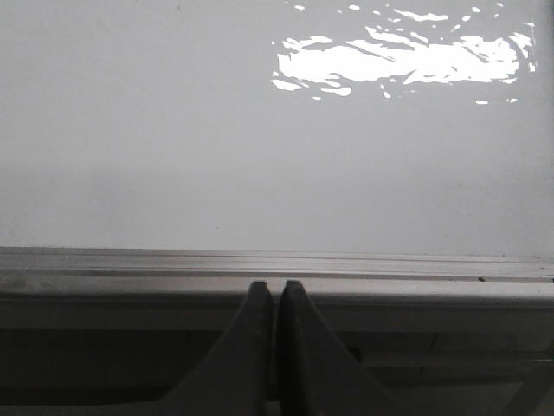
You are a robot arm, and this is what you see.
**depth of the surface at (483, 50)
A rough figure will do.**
20 centimeters

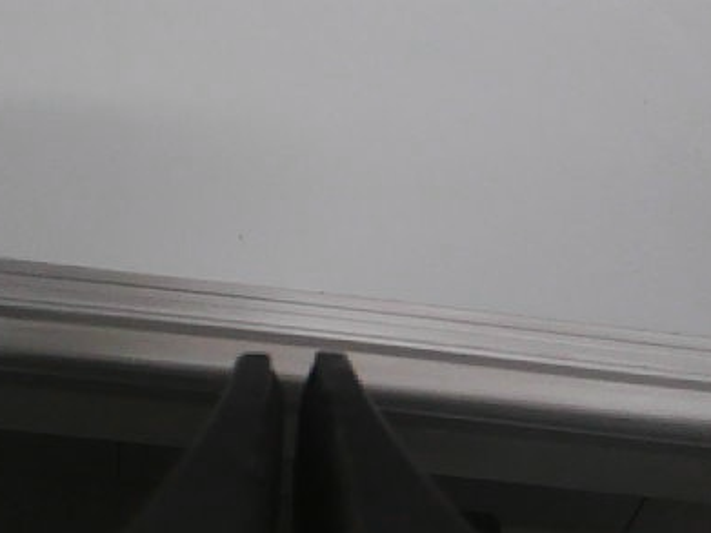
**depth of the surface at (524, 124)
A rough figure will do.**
19 centimeters

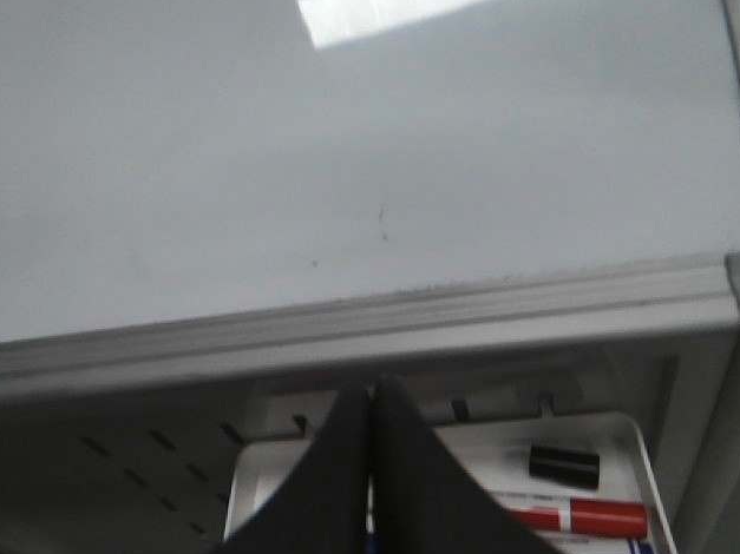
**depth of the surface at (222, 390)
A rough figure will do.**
19 centimeters

